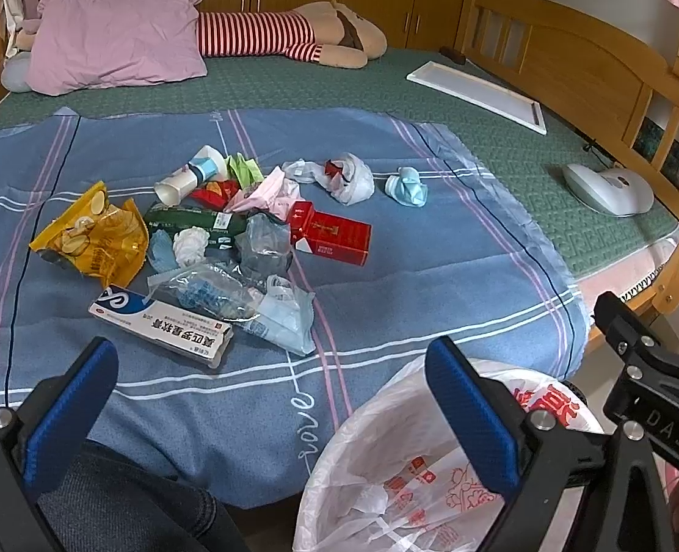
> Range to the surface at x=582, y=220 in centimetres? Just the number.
66.3
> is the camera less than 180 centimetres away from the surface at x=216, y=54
yep
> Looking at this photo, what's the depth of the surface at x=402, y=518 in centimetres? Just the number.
39.7
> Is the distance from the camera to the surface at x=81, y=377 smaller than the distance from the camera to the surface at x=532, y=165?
yep
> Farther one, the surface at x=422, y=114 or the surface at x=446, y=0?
surface at x=446, y=0
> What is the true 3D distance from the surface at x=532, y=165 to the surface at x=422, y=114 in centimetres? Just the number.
30.6
